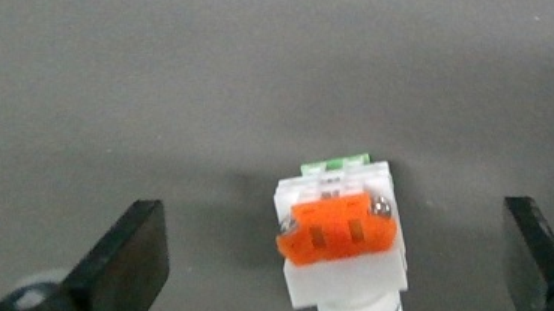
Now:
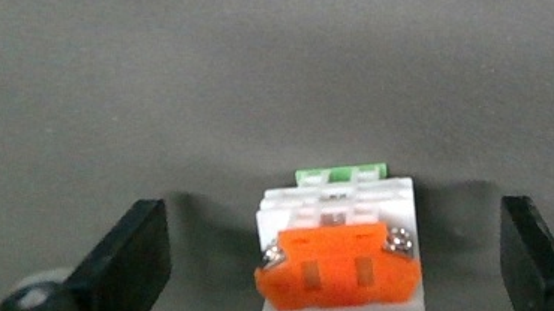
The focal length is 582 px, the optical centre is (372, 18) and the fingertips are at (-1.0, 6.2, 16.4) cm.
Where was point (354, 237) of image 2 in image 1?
[346, 205]
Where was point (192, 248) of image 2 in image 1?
[225, 224]
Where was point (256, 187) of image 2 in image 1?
[271, 178]
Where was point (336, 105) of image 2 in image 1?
[327, 113]
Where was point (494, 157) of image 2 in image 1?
[451, 141]
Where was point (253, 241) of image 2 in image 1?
[272, 216]
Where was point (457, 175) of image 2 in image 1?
[423, 157]
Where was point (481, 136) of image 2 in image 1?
[439, 127]
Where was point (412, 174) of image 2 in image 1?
[388, 158]
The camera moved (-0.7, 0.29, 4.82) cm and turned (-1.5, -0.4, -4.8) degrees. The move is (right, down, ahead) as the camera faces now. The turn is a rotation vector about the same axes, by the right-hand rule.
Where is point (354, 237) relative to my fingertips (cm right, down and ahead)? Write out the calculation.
In image 1: (346, 205)
Lens distortion: small
With the camera's turn undone = (346, 205) rotated by (1.5, 0.4, 4.8) degrees = (335, 186)
Parallax in y = 186 - 237 = -51 px
Pixels from centre = 186 - 18 = 168 px
Depth = (focal length * move down - pixels from centre * move ahead) / parallax = (582 * 0.29 - 168 * 4.82) / (-51) = (168.78 - 809.76) / (-51) = -640.98 / (-51) = 12.6 cm
Right of the camera = (x - centre x) * depth / focal length = (354 - 372) * 12.6 / 582 = -0.4 cm
Down from the camera = (y - centre y) * depth / focal length = (237 - 18) * 12.6 / 582 = 4.7 cm
From the fingertips = (right, down, depth) - fingertips = (-0.4, 4.7, 12.6) - (-1.0, 6.2, 16.4) = (0.6, -1.5, -3.8) cm
Between the fingers? maybe
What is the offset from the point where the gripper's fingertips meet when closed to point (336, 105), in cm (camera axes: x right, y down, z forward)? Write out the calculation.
In image 1: (327, 113)
Lens distortion: small, but the parallax is too slight for a reliable depth
Depth: about 14.8 cm
Right of the camera = (x - centre x) * depth / focal length = (336 - 372) * 14.8 / 582 = -0.9 cm
Down from the camera = (y - centre y) * depth / focal length = (105 - 18) * 14.8 / 582 = 2.2 cm
From the fingertips = (right, down, depth) - fingertips = (-0.9, 2.2, 14.8) - (-1.0, 6.2, 16.4) = (0.1, -4.0, -1.6) cm
Between the fingers? no
